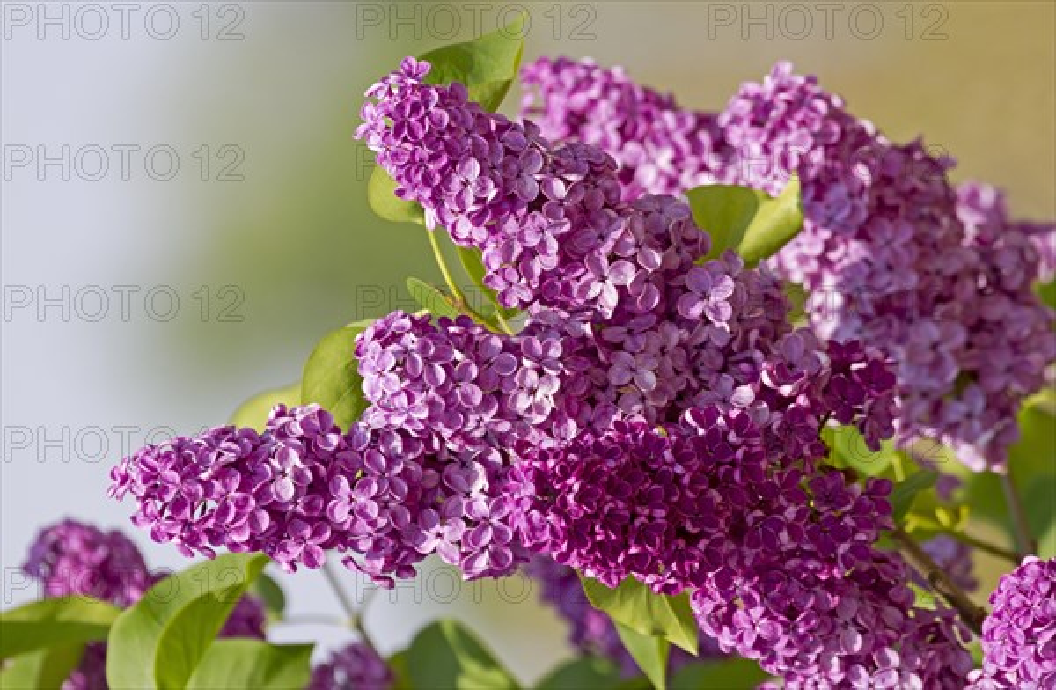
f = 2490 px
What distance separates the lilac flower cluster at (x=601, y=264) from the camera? 734 mm
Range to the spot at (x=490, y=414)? 725 mm
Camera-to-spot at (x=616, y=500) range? 704 mm
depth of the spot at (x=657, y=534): 709 mm
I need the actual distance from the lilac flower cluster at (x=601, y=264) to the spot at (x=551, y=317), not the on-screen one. 22 mm
